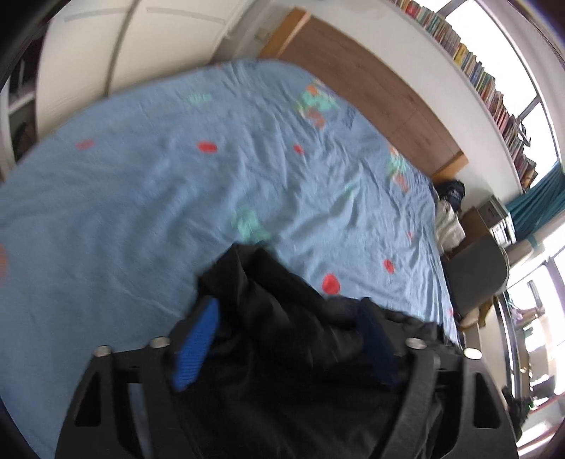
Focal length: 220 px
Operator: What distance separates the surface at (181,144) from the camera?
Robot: about 35.2 centimetres
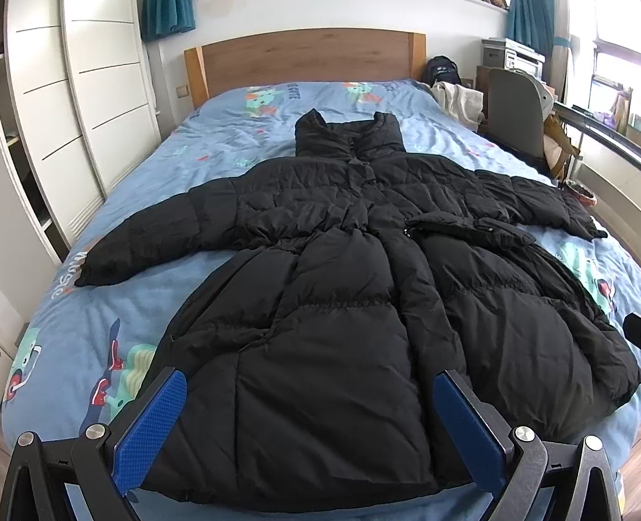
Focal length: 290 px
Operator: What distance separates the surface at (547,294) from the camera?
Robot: about 30.5 centimetres
